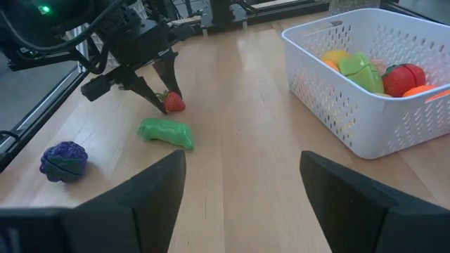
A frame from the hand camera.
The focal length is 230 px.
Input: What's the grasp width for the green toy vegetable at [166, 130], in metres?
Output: 0.028 metres or so.
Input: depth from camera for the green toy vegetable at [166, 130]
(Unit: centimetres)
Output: The depth is 29.8 centimetres.
